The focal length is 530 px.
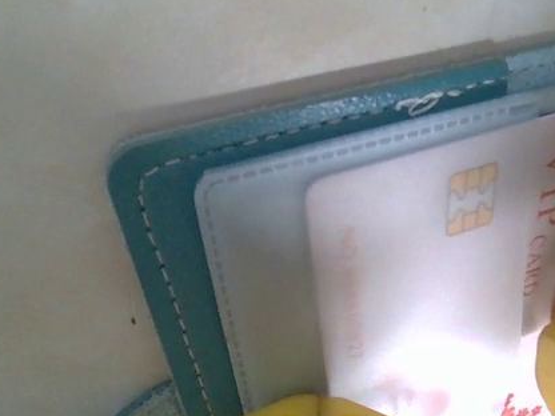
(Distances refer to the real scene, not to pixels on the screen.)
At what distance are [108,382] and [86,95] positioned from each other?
0.045 meters

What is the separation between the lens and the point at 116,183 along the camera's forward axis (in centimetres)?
6.6

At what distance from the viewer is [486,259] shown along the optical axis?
0.288 ft

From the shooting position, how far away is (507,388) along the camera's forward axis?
0.107 m

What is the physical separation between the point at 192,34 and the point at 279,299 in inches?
1.51

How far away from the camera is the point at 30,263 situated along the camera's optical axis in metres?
0.071

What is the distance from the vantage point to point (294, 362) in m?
0.084

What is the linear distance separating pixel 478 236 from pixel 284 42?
0.045 m

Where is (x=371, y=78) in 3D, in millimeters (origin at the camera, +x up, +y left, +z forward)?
(18, -13, 73)

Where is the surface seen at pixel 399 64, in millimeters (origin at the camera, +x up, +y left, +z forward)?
(20, -17, 74)

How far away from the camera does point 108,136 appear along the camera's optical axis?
0.066m

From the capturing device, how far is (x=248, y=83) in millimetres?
68

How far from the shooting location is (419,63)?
75 mm

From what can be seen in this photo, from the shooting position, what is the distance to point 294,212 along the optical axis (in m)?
0.072

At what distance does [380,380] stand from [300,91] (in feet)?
0.175

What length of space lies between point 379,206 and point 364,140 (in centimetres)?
1.0

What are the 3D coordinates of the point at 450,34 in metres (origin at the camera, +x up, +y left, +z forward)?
(0.025, -0.025, 0.074)

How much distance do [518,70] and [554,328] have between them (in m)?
0.047
